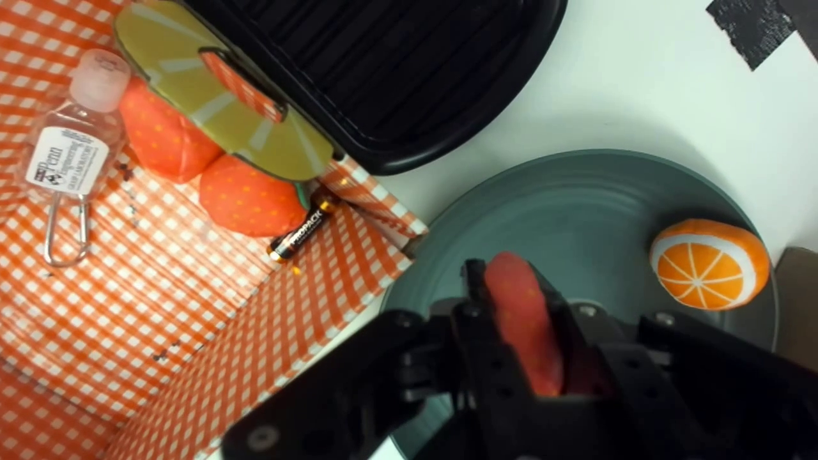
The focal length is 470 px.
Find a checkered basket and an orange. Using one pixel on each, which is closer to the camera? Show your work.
Checkered basket: pixel (269, 338), depth ≈ 23.4 cm
Orange: pixel (710, 266), depth ≈ 26.0 cm
Depths: 23.4 < 26.0
Answer: checkered basket
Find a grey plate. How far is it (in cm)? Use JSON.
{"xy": [575, 211], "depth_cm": 29.0}
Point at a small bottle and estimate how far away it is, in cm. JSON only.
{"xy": [77, 127], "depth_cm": 22.0}
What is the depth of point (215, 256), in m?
0.283
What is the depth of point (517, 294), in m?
0.139
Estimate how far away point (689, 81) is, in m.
0.282
